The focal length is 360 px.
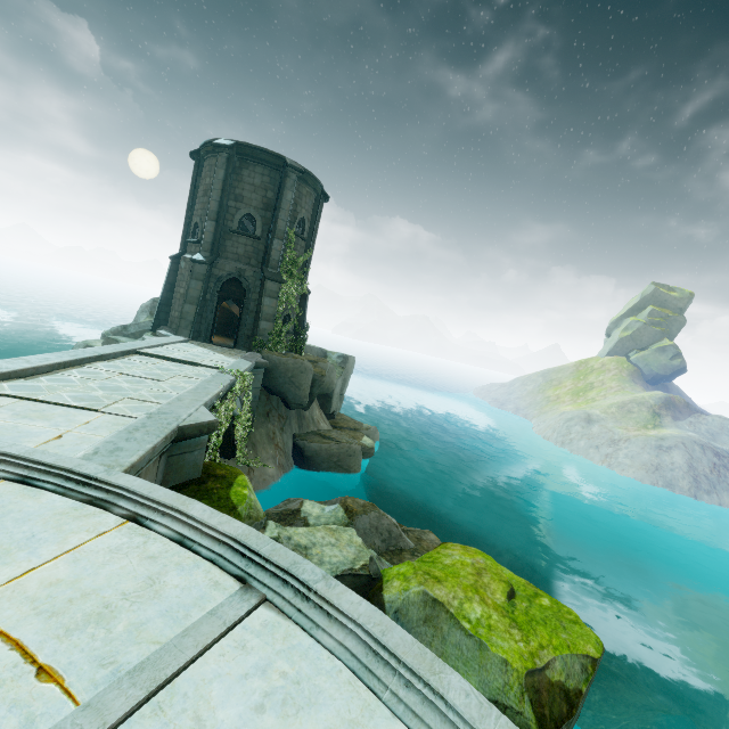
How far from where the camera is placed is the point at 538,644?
619 cm

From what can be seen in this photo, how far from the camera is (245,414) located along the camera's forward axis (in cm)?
1357

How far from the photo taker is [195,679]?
2.30 meters

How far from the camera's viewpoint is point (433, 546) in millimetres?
12320

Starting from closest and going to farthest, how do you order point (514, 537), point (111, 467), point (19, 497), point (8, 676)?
1. point (8, 676)
2. point (19, 497)
3. point (111, 467)
4. point (514, 537)

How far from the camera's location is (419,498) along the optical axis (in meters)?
34.1

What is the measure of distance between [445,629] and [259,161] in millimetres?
19718

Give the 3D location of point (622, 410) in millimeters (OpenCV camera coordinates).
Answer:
(29109, 5205, 41125)

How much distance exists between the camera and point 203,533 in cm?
355

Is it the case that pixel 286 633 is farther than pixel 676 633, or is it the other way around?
pixel 676 633

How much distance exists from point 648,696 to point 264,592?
23304mm

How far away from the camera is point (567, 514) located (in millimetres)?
29156

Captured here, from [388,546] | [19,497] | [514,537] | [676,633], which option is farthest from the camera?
[514,537]

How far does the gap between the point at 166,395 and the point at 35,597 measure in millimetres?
6055

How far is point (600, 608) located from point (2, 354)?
7888 centimetres

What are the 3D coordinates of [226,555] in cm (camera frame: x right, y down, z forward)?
(-128, 177, 338)

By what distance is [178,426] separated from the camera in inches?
240

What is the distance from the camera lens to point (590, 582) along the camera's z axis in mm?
24391

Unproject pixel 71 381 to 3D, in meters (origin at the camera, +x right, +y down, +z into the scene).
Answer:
(-6.30, 0.35, 7.82)

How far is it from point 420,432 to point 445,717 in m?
55.7

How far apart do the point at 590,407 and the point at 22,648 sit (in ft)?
172

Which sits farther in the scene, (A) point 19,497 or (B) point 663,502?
(B) point 663,502

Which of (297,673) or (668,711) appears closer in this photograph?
(297,673)
